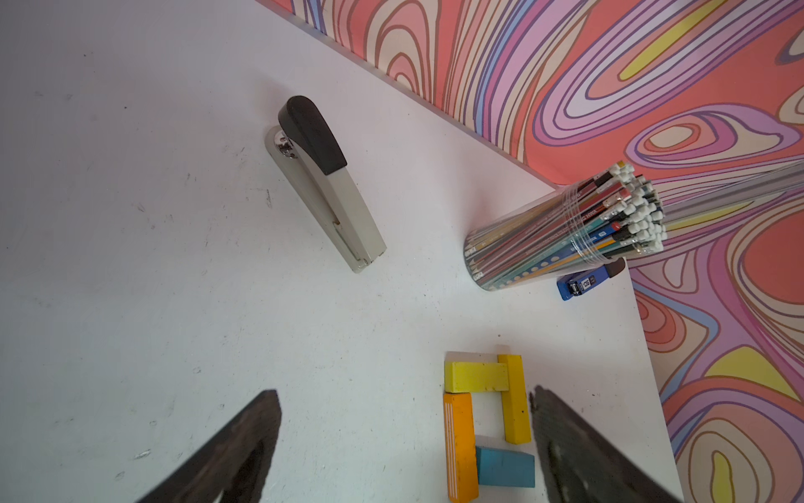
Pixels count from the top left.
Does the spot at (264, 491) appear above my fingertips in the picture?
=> nope
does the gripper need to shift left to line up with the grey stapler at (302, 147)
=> yep
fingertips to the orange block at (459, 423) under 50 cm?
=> yep
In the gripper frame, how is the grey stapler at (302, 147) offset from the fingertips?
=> left 8.3 cm / up 5.2 cm / forward 18.0 cm
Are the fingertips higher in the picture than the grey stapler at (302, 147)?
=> nope
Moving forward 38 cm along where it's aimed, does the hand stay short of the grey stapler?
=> nope
